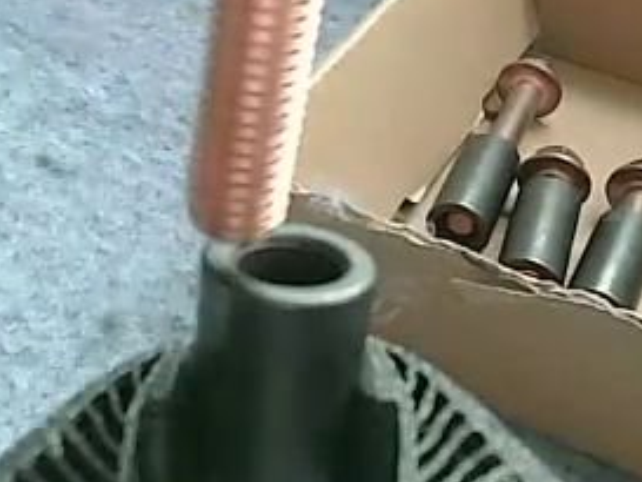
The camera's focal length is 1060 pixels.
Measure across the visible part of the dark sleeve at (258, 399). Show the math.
True span ~ 1.9 cm
Opposite edges: (174, 392), (352, 408)
Span in the image = sqrt((352 - 174)**2 + (408 - 392)**2) = 179 px
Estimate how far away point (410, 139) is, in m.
0.30
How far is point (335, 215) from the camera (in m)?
0.23
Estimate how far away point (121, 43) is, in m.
0.36
